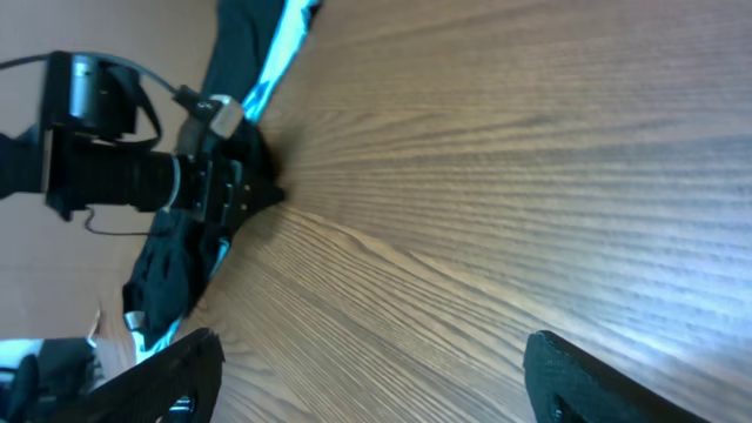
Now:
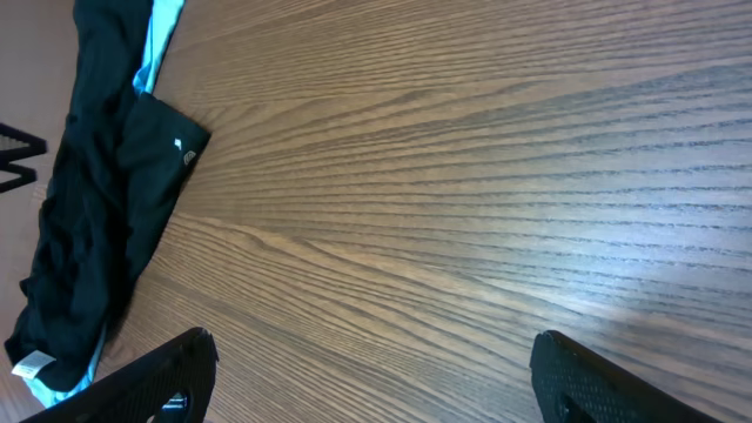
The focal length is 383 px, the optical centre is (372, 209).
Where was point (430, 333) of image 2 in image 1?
hidden
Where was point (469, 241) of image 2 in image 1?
[587, 278]
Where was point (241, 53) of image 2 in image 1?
[359, 62]
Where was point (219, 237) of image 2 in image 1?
[319, 234]
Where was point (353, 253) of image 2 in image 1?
[454, 270]
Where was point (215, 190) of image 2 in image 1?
[321, 189]
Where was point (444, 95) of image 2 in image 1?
[574, 123]
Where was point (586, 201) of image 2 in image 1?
[742, 257]
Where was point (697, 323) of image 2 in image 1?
out of view
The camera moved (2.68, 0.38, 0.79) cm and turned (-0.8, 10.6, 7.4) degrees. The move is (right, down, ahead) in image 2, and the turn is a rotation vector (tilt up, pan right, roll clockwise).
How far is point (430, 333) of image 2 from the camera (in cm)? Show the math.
Same point in image 1: hidden, so can't triangulate
Depth by eye ~ 23.3 cm
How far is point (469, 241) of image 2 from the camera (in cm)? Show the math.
Same point in image 1: (587, 278)
Lens distortion: small
Without the rotation = (587, 278) rotated by (0.8, -10.6, -7.4) degrees = (508, 246)
Disparity in x = 508 - 469 = 39 px
Pixels from centre = 508 - 372 = 136 px
Depth = (focal length * move right - pixels from centre * move ahead) / disparity = (383 * 2.68 - 136 * 0.79) / 39 = (1026.44 - 107.44) / 39 = 919 / 39 = 23.6 cm
